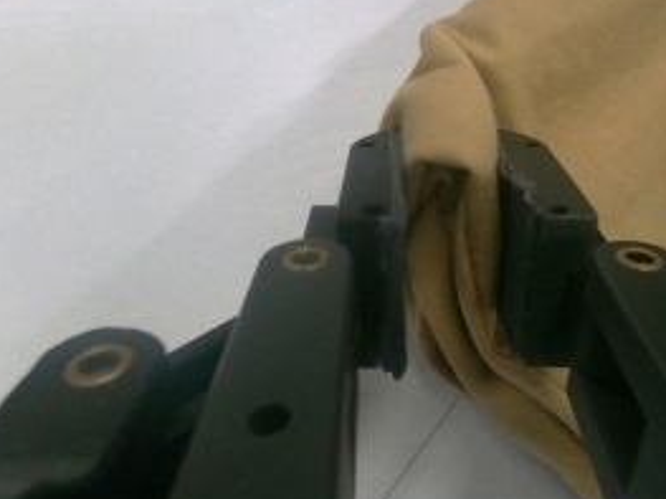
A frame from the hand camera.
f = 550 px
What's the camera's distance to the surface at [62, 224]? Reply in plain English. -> The camera depth at the surface at [62, 224] is 126 millimeters.
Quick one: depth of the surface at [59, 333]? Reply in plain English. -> The surface at [59, 333] sits 118 millimeters from the camera.
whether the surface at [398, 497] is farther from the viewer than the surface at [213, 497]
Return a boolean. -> True
